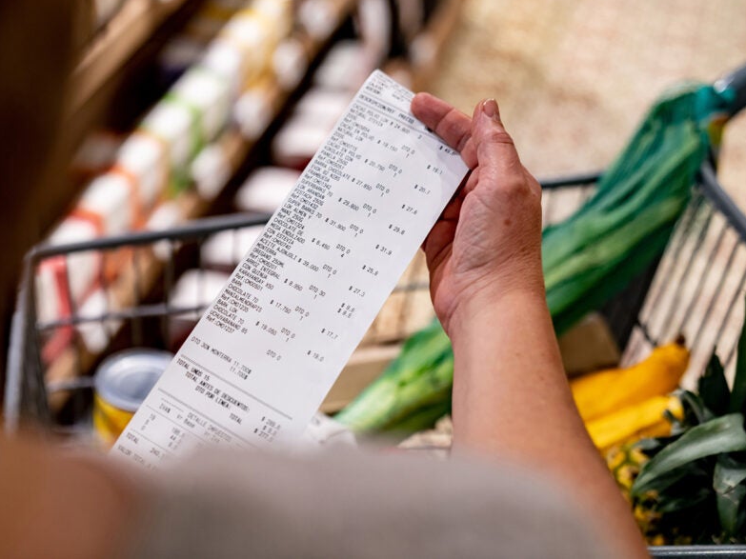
viewer distance to the leafy green vegetable at column 576, row 249 (centimetres): 90.8
camera depth of the canned food tin (centimetres): 86.6
